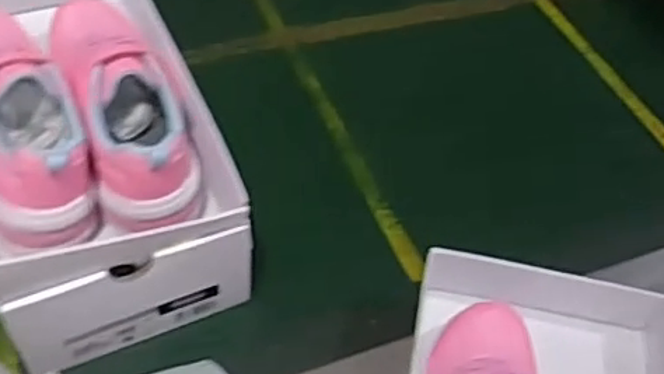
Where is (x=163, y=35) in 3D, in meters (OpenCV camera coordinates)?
(-0.147, -0.132, 0.681)

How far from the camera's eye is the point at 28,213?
53.9 cm

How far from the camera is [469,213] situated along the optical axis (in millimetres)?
1152

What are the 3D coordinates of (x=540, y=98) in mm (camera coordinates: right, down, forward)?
(274, -117, 1037)

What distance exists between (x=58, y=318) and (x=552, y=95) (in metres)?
0.68

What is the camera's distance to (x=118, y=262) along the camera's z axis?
572 millimetres

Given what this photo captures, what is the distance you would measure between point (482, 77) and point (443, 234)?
24.5cm

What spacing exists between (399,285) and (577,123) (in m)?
0.41

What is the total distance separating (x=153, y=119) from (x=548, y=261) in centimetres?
64.5

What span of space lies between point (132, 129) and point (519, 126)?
24.16 inches

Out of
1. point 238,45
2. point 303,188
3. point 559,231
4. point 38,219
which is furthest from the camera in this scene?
point 559,231

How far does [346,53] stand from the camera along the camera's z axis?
121.7 centimetres

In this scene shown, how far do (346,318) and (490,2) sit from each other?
1.638 ft

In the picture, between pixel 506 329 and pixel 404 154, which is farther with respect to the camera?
pixel 404 154

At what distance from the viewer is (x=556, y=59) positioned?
1002 millimetres

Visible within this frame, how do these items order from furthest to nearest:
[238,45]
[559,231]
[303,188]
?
[559,231] → [238,45] → [303,188]

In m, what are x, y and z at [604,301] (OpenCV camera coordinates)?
(0.231, 0.097, 0.678)

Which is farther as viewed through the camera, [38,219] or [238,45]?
[238,45]

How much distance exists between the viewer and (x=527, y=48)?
3.388 ft

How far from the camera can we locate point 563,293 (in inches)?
27.88

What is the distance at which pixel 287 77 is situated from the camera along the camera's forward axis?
33.54 inches

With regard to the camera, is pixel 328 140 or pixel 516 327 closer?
pixel 516 327

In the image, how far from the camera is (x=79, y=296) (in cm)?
60.7
